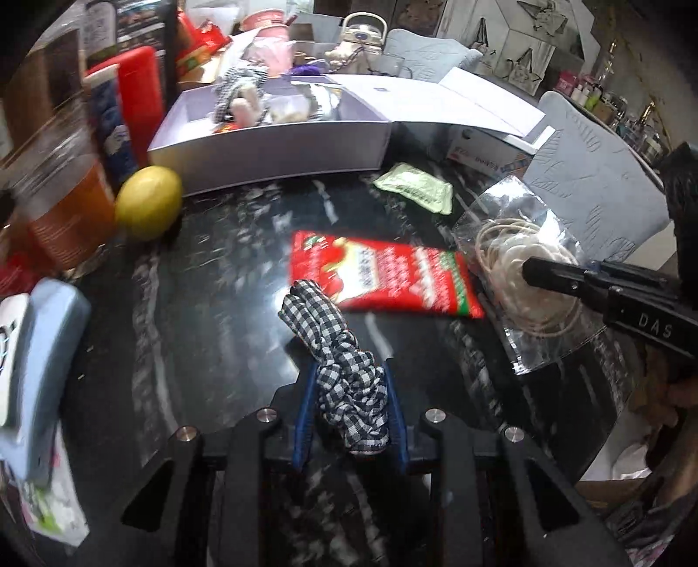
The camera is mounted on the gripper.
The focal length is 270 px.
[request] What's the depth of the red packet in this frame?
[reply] 175mm or so.
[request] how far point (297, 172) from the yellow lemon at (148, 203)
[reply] Somewhere around 141mm.
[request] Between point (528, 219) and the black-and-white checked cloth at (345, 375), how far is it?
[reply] They're about 157mm apart.
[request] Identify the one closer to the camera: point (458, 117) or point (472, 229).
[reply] Should be point (472, 229).
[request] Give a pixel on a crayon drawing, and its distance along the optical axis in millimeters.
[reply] I can't see the crayon drawing here.
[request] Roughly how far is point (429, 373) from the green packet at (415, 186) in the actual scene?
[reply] Around 181mm.
